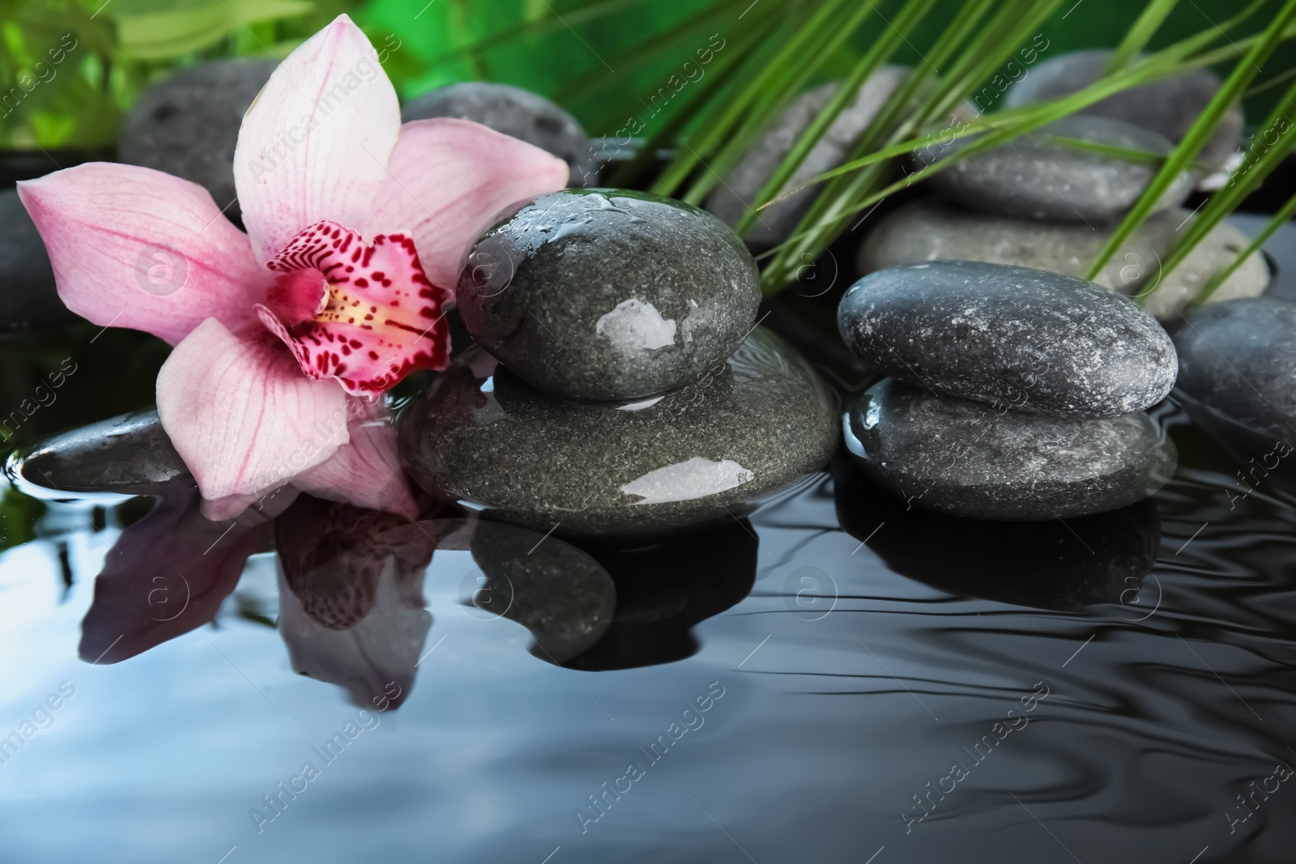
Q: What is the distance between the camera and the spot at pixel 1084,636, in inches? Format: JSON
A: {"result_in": 9.6}
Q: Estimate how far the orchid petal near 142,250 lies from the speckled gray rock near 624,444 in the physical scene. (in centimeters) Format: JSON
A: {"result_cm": 9.8}
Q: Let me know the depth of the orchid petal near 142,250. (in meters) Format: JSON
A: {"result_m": 0.267}
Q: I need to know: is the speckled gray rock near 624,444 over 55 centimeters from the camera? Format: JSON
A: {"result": false}
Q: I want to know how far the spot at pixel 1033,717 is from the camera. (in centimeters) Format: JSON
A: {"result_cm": 22.9}
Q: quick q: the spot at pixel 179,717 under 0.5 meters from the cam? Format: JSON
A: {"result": true}
